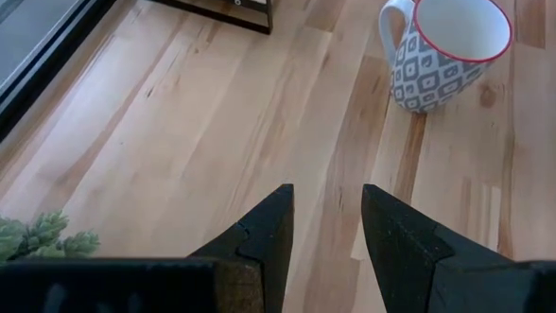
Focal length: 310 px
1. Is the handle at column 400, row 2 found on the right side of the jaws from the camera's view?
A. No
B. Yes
B. Yes
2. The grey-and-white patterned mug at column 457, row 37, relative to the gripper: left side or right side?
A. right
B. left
A. right
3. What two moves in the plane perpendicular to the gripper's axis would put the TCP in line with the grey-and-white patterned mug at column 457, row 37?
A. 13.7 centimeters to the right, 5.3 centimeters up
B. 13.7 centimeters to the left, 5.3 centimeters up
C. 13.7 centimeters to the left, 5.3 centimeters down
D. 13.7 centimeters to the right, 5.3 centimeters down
A. 13.7 centimeters to the right, 5.3 centimeters up
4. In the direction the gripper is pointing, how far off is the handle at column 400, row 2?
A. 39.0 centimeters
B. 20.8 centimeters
B. 20.8 centimeters
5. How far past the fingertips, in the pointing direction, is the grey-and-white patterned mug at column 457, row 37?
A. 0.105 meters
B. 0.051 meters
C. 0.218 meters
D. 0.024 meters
C. 0.218 meters
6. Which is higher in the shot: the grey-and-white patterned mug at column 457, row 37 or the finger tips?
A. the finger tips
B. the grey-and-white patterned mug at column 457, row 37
B. the grey-and-white patterned mug at column 457, row 37
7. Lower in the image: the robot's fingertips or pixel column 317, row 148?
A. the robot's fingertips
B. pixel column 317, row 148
A. the robot's fingertips
